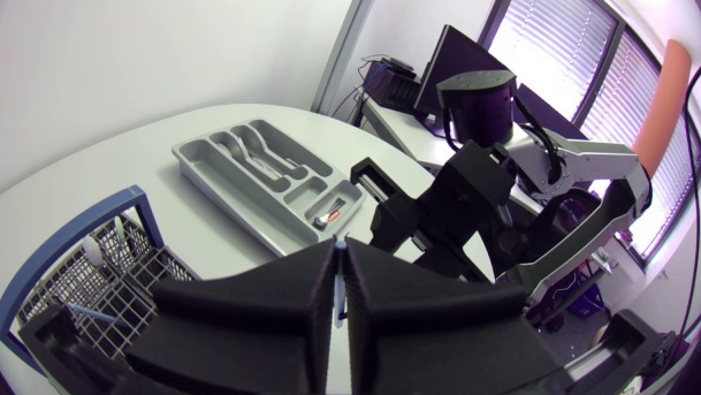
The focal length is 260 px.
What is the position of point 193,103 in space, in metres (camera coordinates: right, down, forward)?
(-0.484, -0.284, 0.663)

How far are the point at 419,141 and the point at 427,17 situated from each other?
3.467 ft

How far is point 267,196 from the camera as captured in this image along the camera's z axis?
472 mm

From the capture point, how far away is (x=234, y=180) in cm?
49.6

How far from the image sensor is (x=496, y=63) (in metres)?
1.121

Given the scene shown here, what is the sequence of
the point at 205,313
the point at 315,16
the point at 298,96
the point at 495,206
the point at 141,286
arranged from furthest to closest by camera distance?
the point at 298,96, the point at 315,16, the point at 141,286, the point at 495,206, the point at 205,313

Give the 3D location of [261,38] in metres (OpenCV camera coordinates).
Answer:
(-0.304, -0.544, 0.742)

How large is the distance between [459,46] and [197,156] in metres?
1.175

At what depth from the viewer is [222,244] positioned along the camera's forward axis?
39.9 cm

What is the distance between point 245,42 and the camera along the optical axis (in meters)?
0.691

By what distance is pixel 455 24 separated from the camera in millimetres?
1557

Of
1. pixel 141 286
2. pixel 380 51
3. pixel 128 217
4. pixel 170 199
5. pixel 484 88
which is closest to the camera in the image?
pixel 484 88

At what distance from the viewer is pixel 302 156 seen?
0.635m

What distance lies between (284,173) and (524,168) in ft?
1.655

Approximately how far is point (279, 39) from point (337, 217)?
0.716 metres

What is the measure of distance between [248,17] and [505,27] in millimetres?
2138

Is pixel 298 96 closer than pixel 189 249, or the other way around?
pixel 189 249

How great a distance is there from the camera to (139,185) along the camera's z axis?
394 mm

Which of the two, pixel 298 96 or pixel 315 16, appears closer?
pixel 315 16

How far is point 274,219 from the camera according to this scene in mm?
483

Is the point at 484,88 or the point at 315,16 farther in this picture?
the point at 315,16

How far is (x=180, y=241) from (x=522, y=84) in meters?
1.806

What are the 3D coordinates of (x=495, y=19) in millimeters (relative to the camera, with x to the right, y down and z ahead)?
(1248, -1454, 1556)
